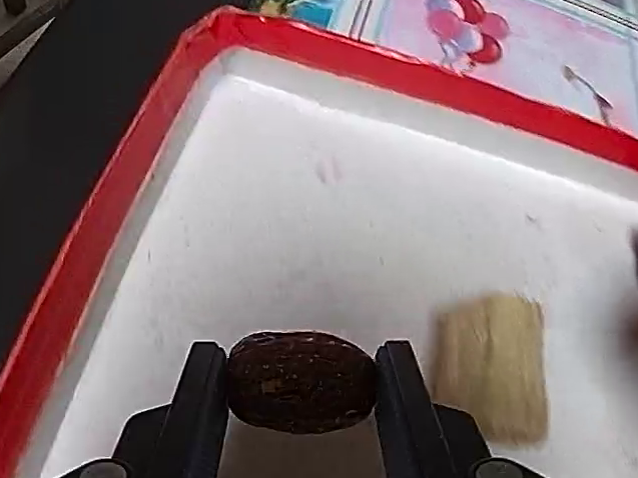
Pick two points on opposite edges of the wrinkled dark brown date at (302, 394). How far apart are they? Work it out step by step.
Real size ≈ 2.1 cm
Edge pixels: (302, 331), (302, 434)
Size in the image = 434 - 331 = 103 px
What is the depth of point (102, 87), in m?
0.215
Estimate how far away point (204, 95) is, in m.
0.210
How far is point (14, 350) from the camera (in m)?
0.129
